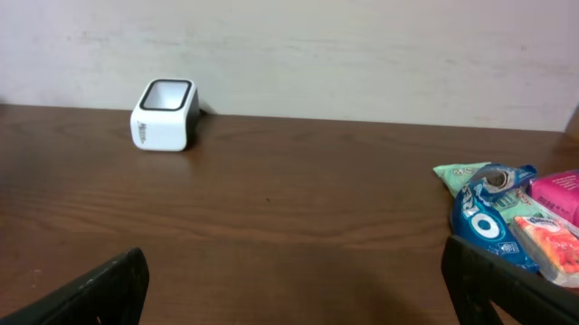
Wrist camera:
Prompt: From the wrist camera view, how far is the green packet at column 516, row 204 from the fingertips in centimetres? Return JSON.
Response: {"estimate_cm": 37.2}

Prompt: Does the blue Oreo pack at column 477, row 222 lie closer than 70 centimetres to the tips of the claw? Return JSON.
Response: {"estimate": true}

